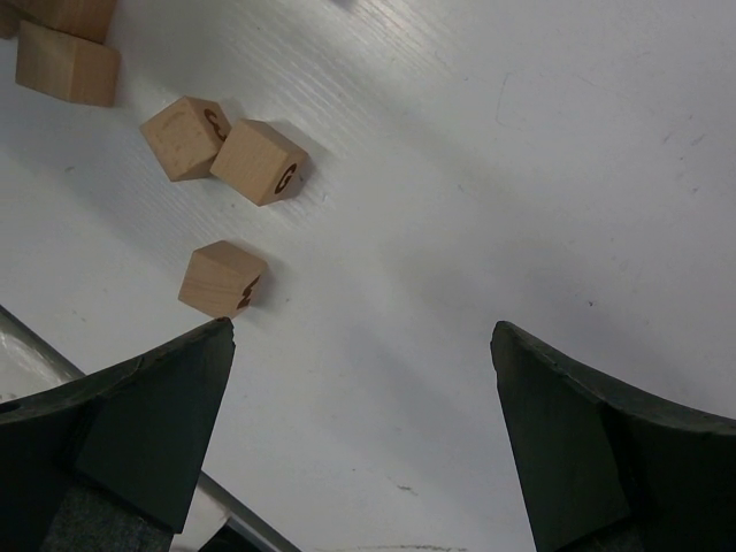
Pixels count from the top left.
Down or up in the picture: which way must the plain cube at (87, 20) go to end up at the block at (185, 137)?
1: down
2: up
1: down

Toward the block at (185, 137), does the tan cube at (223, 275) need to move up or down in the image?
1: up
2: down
1: up

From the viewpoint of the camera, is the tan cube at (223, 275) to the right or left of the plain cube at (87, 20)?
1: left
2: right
2: right

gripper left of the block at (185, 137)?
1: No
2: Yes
1: No

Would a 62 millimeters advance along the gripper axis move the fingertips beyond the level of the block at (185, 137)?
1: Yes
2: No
2: No

